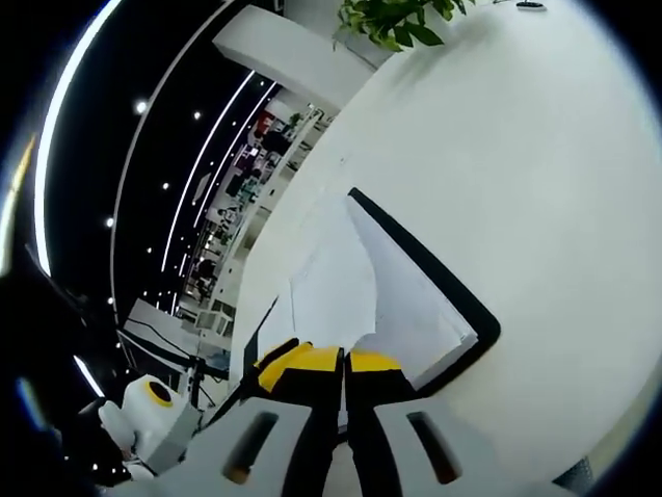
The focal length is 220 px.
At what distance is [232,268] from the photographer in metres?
2.564

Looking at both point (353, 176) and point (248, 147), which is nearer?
point (353, 176)

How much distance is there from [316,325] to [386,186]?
203 mm

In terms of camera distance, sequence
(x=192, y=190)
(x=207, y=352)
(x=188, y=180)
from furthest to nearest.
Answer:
(x=192, y=190) → (x=188, y=180) → (x=207, y=352)

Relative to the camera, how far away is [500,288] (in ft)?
0.359

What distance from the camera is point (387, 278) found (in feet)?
0.634

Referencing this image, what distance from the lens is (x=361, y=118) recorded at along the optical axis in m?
0.567

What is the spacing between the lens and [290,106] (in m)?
5.707

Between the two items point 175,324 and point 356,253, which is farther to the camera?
point 175,324

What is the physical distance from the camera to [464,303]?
127 millimetres

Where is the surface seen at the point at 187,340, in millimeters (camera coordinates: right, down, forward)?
(-2975, 1861, 3525)

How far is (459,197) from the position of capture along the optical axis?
0.169 metres

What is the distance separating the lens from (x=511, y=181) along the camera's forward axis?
0.409ft

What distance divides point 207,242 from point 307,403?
6.372 m

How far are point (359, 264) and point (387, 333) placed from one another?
0.094 m

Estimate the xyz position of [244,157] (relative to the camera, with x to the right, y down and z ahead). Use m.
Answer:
(-2.048, -2.151, 4.598)

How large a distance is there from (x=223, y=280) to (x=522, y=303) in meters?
3.066

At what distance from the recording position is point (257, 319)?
52.5 centimetres

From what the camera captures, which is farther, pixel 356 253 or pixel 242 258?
pixel 242 258

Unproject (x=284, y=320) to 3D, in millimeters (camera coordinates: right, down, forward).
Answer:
(-80, 122, 353)

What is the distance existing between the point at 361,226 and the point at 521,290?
0.206 meters

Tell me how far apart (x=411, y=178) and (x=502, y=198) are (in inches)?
5.04

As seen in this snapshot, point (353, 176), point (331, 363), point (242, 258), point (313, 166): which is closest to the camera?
point (331, 363)
